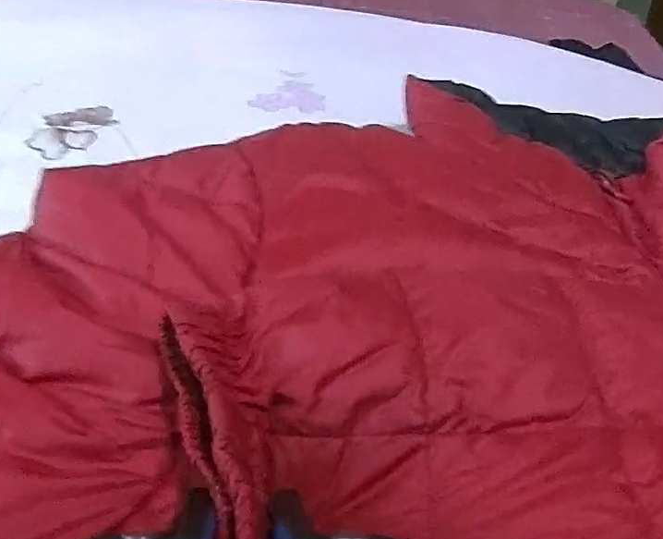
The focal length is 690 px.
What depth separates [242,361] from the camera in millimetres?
179

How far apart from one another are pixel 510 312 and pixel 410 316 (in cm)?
3.3

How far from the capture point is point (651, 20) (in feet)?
8.684

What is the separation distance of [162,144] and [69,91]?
3.00 inches

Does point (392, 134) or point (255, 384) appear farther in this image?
point (392, 134)

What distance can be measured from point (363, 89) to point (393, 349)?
224 mm

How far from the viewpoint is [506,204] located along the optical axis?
26.0 cm

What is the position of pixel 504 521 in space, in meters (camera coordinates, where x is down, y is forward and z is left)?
(0.058, 0.152, -0.042)

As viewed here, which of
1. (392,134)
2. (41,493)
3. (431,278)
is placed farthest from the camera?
(392,134)

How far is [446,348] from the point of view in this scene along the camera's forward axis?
0.188 m

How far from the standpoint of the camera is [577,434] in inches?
6.92

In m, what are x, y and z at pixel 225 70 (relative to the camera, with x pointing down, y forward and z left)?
(-0.111, 0.373, 0.056)

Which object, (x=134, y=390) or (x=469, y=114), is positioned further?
(x=469, y=114)

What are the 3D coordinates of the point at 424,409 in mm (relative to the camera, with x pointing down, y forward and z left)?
(35, 174, -24)

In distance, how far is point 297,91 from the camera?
1.189 ft

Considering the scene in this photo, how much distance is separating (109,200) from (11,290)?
49 millimetres

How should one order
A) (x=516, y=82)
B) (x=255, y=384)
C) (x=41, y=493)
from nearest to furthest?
(x=41, y=493)
(x=255, y=384)
(x=516, y=82)

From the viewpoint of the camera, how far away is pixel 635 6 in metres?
2.579

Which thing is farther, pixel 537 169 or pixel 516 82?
pixel 516 82

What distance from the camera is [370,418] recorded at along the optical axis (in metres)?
0.172

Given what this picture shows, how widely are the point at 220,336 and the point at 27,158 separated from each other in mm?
156

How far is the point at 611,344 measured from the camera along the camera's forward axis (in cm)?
20.9

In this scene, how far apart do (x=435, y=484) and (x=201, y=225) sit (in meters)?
0.112
